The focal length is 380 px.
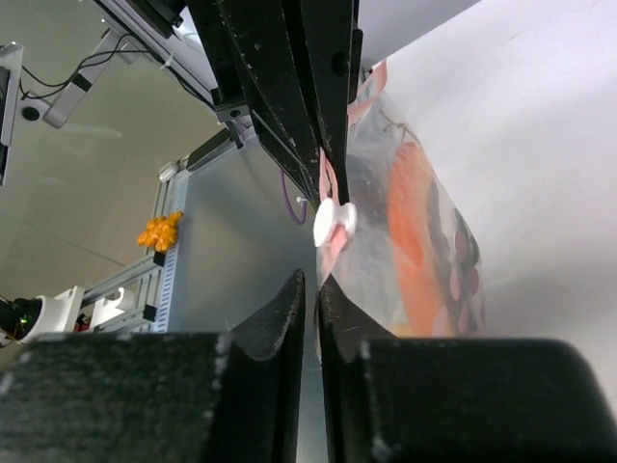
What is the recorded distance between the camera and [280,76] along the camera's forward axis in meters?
0.160

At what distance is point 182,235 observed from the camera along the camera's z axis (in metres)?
0.844

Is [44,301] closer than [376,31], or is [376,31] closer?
[376,31]

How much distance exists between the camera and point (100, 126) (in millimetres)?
1247

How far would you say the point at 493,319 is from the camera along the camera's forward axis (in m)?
0.404

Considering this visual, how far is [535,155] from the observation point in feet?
1.528

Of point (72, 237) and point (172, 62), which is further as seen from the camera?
point (72, 237)

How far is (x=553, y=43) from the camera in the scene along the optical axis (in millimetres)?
530

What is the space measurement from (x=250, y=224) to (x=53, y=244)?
112.1 cm

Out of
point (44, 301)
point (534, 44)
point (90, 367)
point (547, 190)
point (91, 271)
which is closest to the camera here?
point (90, 367)

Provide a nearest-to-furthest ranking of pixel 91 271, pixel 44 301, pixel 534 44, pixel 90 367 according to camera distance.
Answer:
pixel 90 367, pixel 534 44, pixel 44 301, pixel 91 271

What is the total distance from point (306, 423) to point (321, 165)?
405mm

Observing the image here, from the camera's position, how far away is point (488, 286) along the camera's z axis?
424 mm

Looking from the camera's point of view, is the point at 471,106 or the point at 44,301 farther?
the point at 44,301

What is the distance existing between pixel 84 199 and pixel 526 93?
57.35 inches

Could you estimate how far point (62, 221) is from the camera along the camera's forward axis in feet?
4.641

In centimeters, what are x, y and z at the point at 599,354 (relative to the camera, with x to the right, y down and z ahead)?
(26.1, 11.0, 33.9)

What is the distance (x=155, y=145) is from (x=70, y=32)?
41.8 centimetres

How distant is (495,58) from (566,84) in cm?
12.8

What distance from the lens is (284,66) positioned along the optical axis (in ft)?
0.517

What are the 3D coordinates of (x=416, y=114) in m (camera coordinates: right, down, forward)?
(0.171, -0.196, 0.617)

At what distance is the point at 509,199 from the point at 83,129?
130.9cm

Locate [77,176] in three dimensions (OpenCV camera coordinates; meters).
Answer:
(-0.846, -0.207, 1.342)
